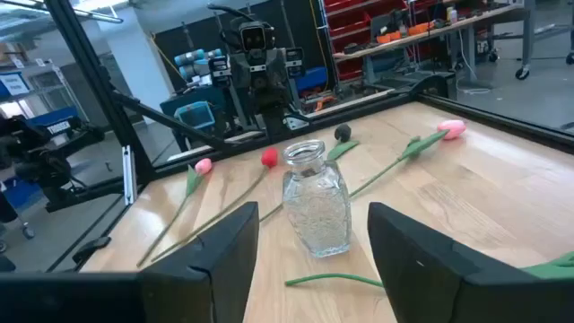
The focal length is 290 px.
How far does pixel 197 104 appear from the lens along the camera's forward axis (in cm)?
261.3

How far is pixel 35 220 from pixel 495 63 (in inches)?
233.35

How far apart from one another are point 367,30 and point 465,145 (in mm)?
4089

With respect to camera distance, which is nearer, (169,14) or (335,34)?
(335,34)

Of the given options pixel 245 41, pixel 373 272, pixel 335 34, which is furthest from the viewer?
pixel 335 34

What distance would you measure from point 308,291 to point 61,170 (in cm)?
76.6

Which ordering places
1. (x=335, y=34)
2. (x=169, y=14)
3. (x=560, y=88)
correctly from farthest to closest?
(x=169, y=14), (x=335, y=34), (x=560, y=88)

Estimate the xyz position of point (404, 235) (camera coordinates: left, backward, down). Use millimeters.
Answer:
(-32, -79, 20)

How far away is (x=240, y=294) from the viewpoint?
0.081 m

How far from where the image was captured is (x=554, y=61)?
3.208 metres

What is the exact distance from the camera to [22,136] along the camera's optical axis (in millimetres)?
684

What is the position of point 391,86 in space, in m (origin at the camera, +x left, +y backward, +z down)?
(-0.811, -2.282, -0.604)

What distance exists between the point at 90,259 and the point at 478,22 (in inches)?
145.51

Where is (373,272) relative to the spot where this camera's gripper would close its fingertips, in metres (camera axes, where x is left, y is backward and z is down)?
(-0.075, -0.182, 0.091)

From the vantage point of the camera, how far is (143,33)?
485.2 cm

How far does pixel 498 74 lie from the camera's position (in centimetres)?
336.7

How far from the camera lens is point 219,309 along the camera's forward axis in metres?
0.064

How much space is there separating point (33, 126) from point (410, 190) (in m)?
0.867

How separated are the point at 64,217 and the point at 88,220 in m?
0.529

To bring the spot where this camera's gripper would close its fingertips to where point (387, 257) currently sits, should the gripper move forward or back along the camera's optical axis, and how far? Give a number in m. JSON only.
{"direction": "back", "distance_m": 0.019}

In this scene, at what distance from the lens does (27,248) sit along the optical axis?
2.679 meters

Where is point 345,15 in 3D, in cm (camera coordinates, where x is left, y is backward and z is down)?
(-80.3, -405.6, -207.0)

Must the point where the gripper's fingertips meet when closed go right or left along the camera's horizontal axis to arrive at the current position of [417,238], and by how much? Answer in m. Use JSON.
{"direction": "right", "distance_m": 0.024}

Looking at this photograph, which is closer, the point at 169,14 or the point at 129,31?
the point at 169,14

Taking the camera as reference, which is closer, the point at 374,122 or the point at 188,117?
the point at 374,122

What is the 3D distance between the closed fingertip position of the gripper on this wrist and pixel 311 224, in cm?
19.8

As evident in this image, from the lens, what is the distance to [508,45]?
3609mm
